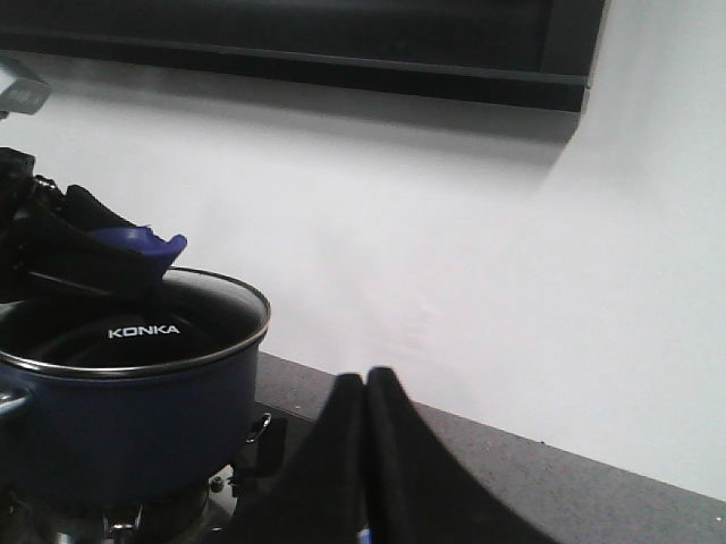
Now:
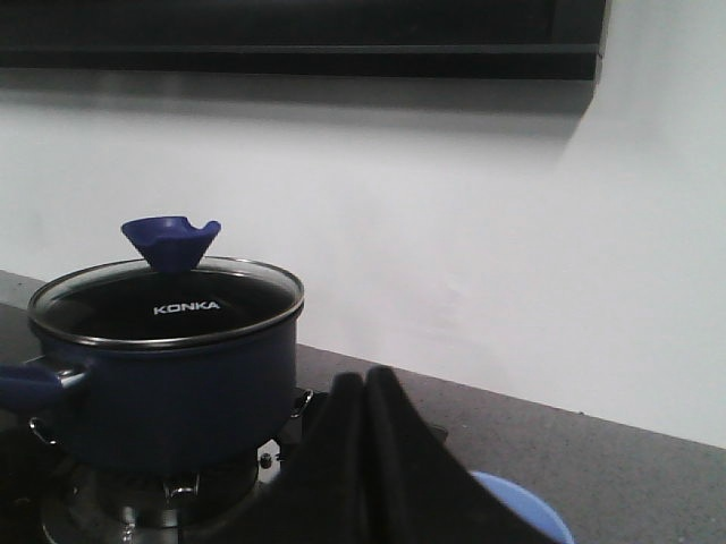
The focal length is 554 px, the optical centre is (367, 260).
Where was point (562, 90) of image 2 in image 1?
[546, 119]
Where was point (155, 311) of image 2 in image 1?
[110, 334]
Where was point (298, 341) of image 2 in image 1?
[262, 349]
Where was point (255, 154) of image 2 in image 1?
[229, 155]
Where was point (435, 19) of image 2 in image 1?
[423, 37]
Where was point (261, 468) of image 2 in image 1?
[212, 492]
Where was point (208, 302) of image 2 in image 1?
[167, 325]
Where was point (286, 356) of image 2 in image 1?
[247, 381]
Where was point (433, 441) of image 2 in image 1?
on the gripper
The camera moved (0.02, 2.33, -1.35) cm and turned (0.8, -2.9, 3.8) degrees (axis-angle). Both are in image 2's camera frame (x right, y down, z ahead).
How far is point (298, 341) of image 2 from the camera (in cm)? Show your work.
In image 1: (262, 349)
Lens distortion: small
Without the rotation = (262, 349) rotated by (-0.8, 2.9, -3.8) degrees = (297, 362)
Parallax in y = 362 - 341 = 21 px
Pixels from centre = 362 - 260 = 102 px
Depth = (focal length × move down - pixels from centre × move ahead) / parallax = (554 × 2.33 - 102 × (-1.35)) / 21 = (1290.82 - (-137.7)) / 21 = 1428.52 / 21 = 68.0 cm
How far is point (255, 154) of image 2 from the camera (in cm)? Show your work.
In image 1: (229, 155)
Lens distortion: small
Without the rotation = (229, 155) rotated by (-0.8, 2.9, -3.8) degrees = (252, 172)
Parallax in y = 172 - 154 = 18 px
Pixels from centre = 172 - 260 = -88 px
Depth = (focal length × move down - pixels from centre × move ahead) / parallax = (554 × 2.33 - (-88) × (-1.35)) / 18 = (1290.82 - 118.8) / 18 = 1172.02 / 18 = 65.1 cm
